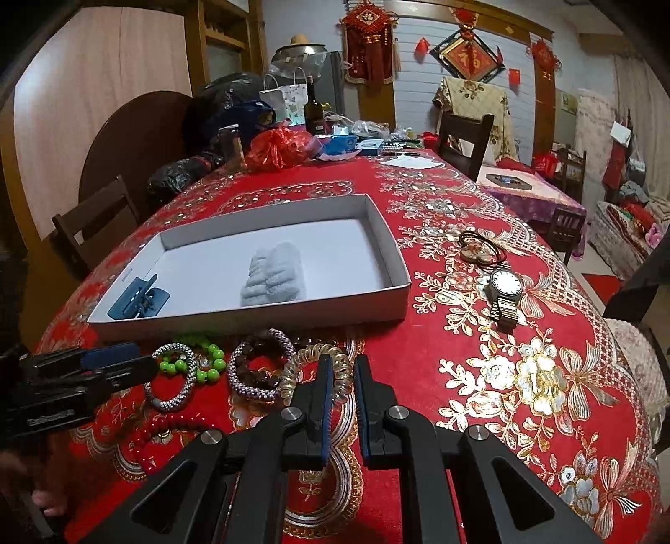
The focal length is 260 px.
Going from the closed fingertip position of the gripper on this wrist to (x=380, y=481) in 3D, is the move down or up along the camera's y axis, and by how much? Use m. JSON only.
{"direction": "down", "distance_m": 0.062}

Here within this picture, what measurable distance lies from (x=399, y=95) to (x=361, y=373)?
2934mm

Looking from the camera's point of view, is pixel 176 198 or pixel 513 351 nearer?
pixel 513 351

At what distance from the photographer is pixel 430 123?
7.147 feet

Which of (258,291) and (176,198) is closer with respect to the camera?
(258,291)

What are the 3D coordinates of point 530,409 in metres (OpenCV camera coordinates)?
(0.129, 0.074, 0.125)

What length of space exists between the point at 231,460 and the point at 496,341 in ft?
0.625

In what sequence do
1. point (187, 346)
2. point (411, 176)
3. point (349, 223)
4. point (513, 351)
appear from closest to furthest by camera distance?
point (513, 351) → point (187, 346) → point (349, 223) → point (411, 176)

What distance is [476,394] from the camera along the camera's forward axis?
0.142 meters

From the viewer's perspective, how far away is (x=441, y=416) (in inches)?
5.36

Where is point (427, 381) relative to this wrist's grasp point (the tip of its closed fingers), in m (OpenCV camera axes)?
(0.059, 0.018, 0.028)

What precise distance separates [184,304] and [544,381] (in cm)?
33.5

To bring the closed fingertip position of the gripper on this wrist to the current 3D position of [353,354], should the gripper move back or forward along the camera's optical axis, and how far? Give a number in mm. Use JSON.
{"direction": "forward", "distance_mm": 51}

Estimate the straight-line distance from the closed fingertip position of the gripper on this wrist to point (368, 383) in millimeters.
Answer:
36

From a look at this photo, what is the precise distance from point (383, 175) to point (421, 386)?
19.98 inches

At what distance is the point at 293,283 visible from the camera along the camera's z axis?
193 millimetres

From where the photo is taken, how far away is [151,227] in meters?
0.488

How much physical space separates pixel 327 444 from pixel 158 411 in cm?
16.0

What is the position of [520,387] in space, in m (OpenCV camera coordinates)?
(0.128, 0.062, 0.138)

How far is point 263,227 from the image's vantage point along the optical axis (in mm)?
352

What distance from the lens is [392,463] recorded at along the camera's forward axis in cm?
6.4

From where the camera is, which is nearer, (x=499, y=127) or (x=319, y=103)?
(x=319, y=103)

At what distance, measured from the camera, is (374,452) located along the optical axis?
6.4cm

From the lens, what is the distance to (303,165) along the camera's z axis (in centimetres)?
68.8

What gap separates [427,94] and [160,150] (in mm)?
2514

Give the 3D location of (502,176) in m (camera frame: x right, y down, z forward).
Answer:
(1.354, -0.989, 1.621)

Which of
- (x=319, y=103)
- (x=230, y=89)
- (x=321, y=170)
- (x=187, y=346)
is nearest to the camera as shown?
(x=187, y=346)
